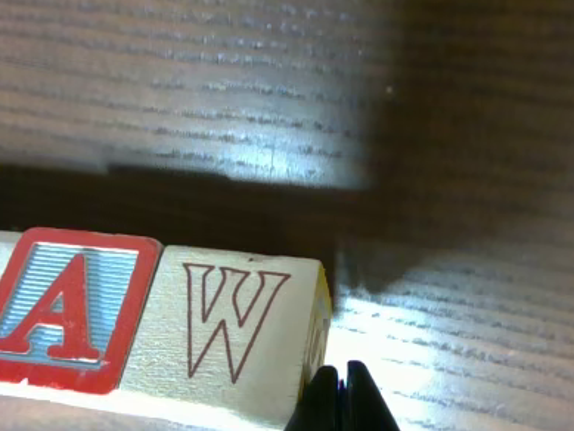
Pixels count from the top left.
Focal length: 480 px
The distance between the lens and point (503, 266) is 9.8cm.
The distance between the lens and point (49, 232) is 10.4cm.
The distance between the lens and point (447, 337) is 10.8cm.
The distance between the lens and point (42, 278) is 9.9cm.
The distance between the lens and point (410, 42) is 8.8cm.
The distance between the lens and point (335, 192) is 10.2cm.
